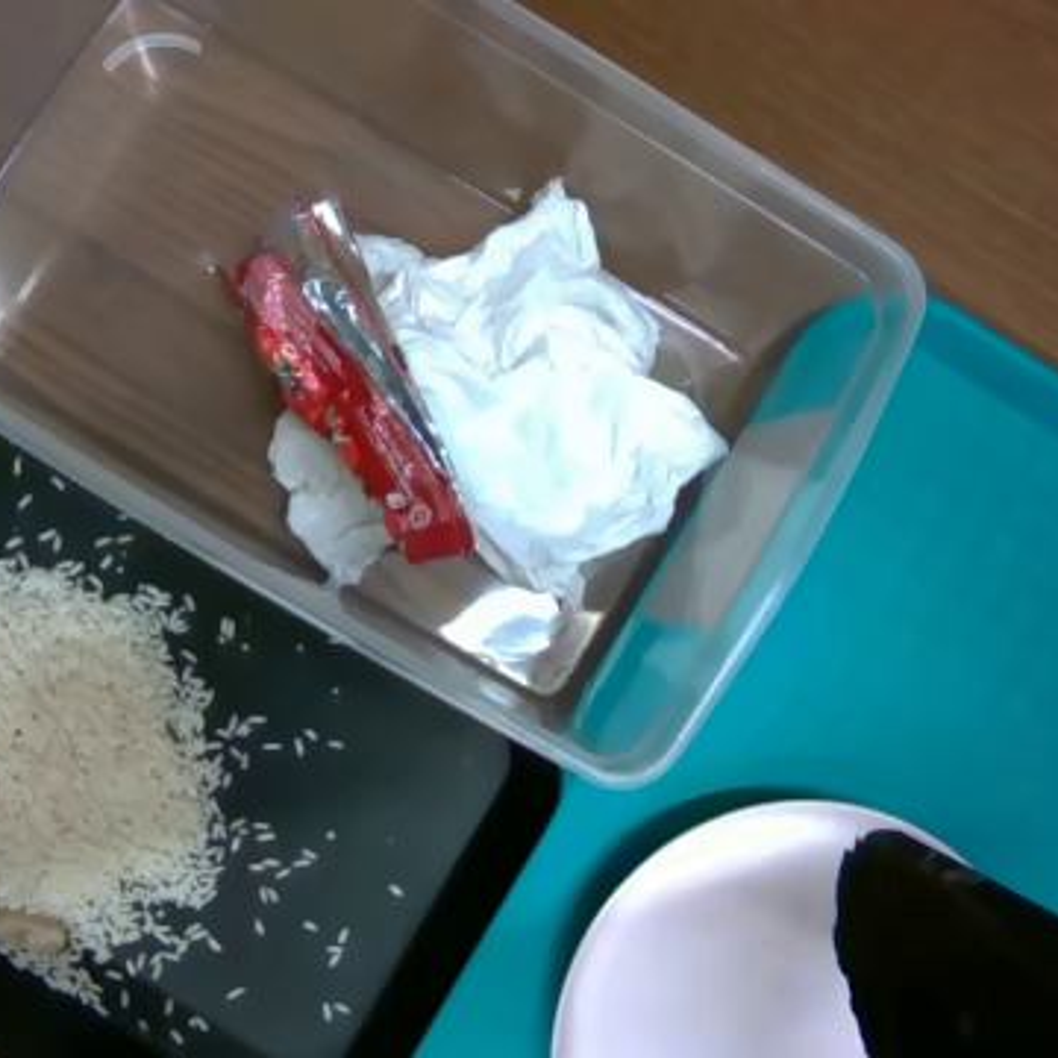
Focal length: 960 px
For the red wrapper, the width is 1.6 inches.
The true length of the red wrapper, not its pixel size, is 4.9 inches.
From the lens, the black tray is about 14.3 inches away.
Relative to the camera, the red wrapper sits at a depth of 12.7 inches.
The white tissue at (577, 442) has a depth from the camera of 13.7 inches.
